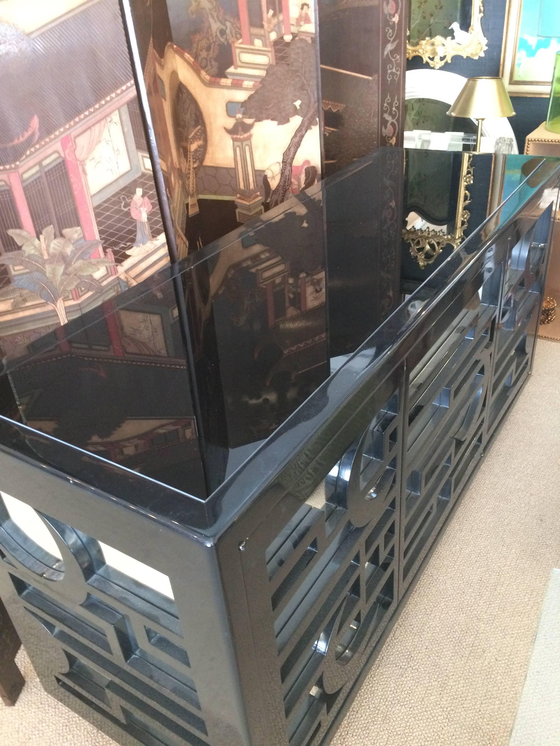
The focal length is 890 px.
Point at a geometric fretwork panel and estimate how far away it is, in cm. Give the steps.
Location: (445, 427)
Edge pixels: (402, 591), (474, 295)
Size in pixels = sqrt((474 - 402)**2 + (591 - 295)**2) = 305 px
Physical size ~ 85.7 cm
Distance from the camera = focal length * physical size / size in pixels = 890 * 85.7 / 305 = 250.1 cm
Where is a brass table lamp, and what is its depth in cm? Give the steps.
Location: (482, 102)
Edge pixels: (452, 115), (505, 89)
Size in pixels = sqrt((505 - 452)**2 + (115 - 89)**2) = 59 px
Physical size ~ 24.5 cm
Distance from the camera = focal length * physical size / size in pixels = 890 * 24.5 / 59 = 369.6 cm
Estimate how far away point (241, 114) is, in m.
2.508
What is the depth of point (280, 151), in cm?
270.7
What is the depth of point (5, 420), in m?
1.874
